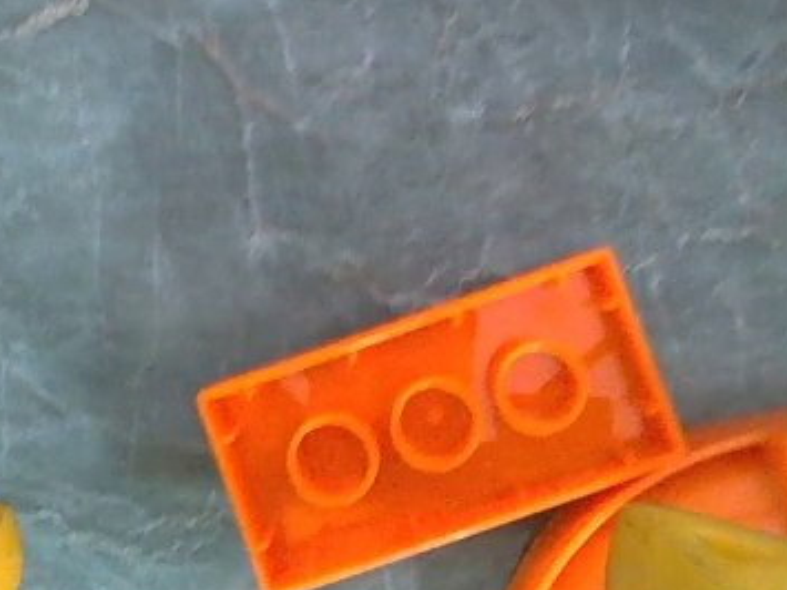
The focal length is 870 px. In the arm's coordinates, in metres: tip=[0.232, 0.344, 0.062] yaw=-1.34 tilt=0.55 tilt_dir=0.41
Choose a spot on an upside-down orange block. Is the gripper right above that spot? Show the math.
Upside-down orange block: at (437, 418)
Spot straight below the gripper: (341, 480)
Offset right in the image ~ 0.014 m
Offset up in the image ~ 0.009 m
Image right, in the arm's axes = (cos(yaw), sin(yaw)) = (cos(-1.34), sin(-1.34)) = (0.229, -0.973)
Image up, in the arm's axes = (-sin(yaw), cos(yaw)) = (0.973, 0.229)
Move = offset right * image right + offset up * image up = 0.014 * (0.229, -0.973) + 0.009 * (0.973, 0.229) = (0.012, -0.012) m
Target = tip + move = (0.232, 0.344) + (0.012, -0.012) = (0.244, 0.332) m
Length of the move = sqrt(0.012**2 + (-0.012)**2) = 0.017 m
Lined up (within 0.02 m)? 0.017 < 0.02, so yes
